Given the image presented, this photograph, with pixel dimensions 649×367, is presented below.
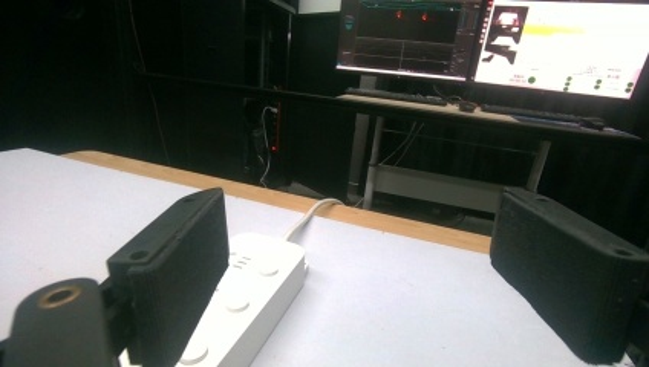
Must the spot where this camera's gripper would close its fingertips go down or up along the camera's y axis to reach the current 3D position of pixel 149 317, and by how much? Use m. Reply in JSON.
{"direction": "down", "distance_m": 0.018}

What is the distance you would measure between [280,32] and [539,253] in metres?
2.259

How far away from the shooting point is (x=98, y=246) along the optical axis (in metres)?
0.308

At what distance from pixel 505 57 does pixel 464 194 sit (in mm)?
741

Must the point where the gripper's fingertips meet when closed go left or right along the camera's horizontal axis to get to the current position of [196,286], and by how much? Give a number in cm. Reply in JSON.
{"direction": "left", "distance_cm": 3.8}

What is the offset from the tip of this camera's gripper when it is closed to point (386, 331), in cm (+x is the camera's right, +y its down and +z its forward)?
(3.8, 10.4, 13.5)

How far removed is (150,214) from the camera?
382mm

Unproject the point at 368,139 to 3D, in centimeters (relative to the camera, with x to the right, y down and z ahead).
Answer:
(27.2, -26.8, 205.8)

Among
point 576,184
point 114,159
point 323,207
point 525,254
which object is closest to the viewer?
point 525,254

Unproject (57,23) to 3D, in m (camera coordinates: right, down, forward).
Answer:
(-0.976, -0.585, 1.210)

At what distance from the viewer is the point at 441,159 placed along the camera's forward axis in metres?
2.048

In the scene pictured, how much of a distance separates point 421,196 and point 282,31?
134.6 centimetres

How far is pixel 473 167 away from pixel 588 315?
6.933 ft

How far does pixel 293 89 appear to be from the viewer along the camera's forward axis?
2247mm

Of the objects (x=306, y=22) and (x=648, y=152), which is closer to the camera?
(x=648, y=152)

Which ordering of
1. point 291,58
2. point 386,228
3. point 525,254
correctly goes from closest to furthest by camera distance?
point 525,254 < point 386,228 < point 291,58

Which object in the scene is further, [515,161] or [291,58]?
[291,58]

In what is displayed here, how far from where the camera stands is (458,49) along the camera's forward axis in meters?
1.533

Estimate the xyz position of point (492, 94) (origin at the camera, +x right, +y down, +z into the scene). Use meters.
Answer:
(0.899, -0.478, 1.771)

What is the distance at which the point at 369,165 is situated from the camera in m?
1.805

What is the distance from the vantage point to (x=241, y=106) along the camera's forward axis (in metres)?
1.658

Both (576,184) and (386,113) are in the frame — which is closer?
(386,113)

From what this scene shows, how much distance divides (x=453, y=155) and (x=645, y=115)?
91.9 cm

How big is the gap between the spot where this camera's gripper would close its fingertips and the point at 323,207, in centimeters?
40.2

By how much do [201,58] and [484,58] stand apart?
131.1cm

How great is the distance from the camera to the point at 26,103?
1.174 metres

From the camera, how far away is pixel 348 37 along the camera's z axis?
5.366 ft
